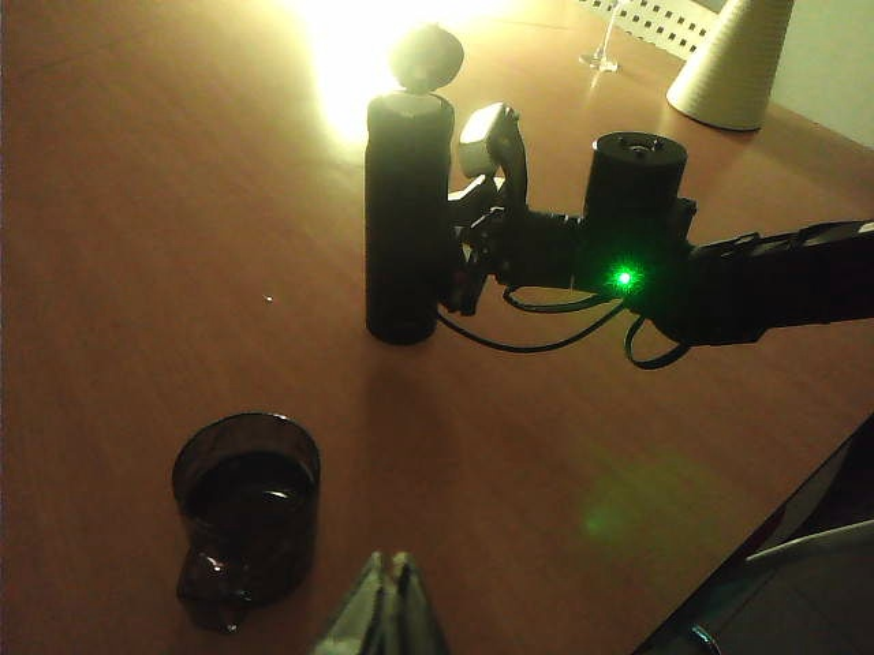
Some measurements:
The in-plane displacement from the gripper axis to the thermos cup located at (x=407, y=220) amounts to 3 cm to the left and 7 cm down.
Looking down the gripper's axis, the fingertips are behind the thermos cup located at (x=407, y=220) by 38 cm.
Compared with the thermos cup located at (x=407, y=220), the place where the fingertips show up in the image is lower.
